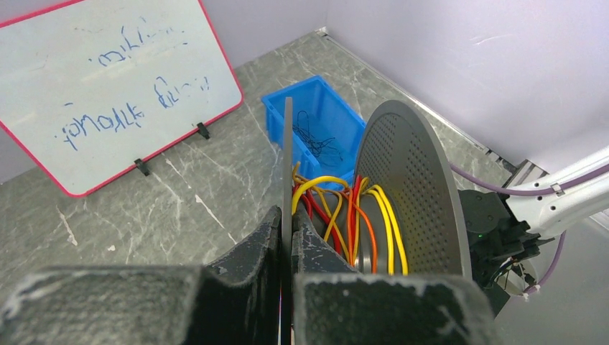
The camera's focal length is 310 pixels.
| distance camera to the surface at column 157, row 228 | 603 millimeters |
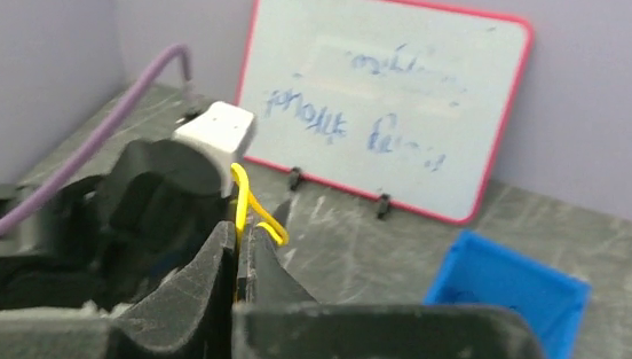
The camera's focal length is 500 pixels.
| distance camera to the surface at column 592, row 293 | 732 millimeters |
